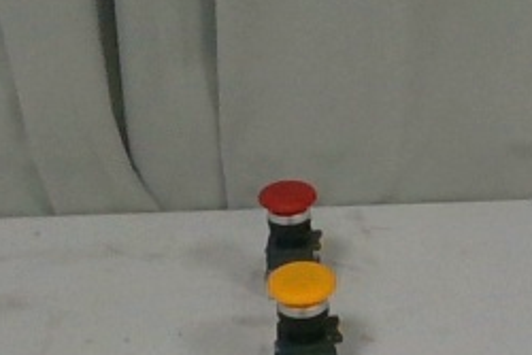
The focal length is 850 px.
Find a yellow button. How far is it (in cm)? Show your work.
Pixel: (301, 283)
Opposite edges: (269, 284), (335, 284)
Size in the image = 335 − 269 = 66 px
Actual size ≈ 3.6 cm
Depth = focal length × actual size / size in the image = 850 × 3.6 / 66 = 46.4 cm
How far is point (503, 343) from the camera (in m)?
0.534
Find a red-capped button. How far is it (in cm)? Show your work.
Pixel: (286, 198)
Opposite edges: (258, 198), (316, 198)
Size in the image = 316 − 258 = 58 px
Actual size ≈ 3.7 cm
Depth = focal length × actual size / size in the image = 850 × 3.7 / 58 = 54.2 cm
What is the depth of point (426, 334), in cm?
54.3
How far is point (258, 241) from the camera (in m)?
0.646
